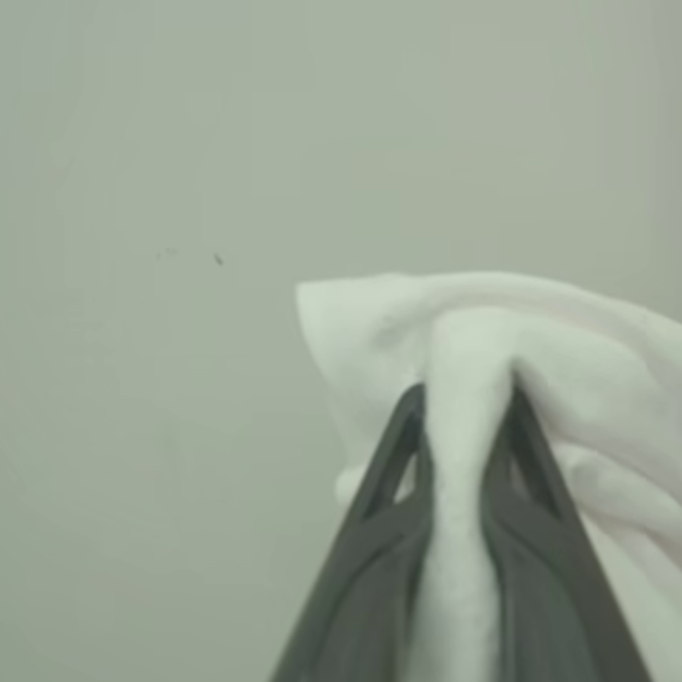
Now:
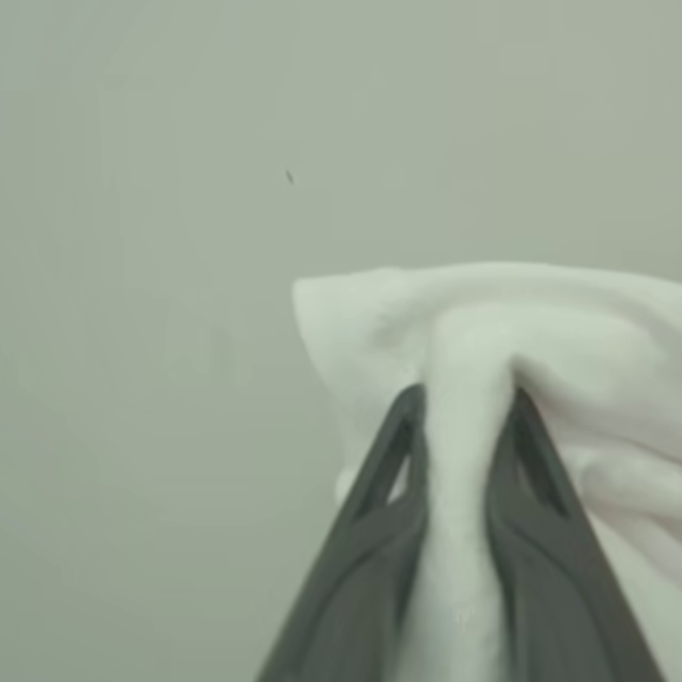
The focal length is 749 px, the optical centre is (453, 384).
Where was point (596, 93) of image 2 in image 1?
[524, 132]
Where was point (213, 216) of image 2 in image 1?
[143, 299]
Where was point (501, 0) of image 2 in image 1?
[418, 51]
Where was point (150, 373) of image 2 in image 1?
[92, 469]
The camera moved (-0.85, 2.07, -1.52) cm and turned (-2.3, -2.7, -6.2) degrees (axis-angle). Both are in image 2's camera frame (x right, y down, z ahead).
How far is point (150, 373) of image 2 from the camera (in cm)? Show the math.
Same point in image 1: (92, 469)
Lens distortion: small
With the camera's turn undone = (92, 469) rotated by (2.3, 2.7, 6.2) degrees = (130, 401)
Shift in y = 401 - 373 = 28 px
Pixels from centre = 401 - 384 = 17 px
Depth = (focal length * move down - pixels from centre * move ahead) / shift = (749 * 2.07 - 17 * (-1.52)) / 28 = (1550.43 - (-25.84)) / 28 = 1576.27 / 28 = 56.3 cm
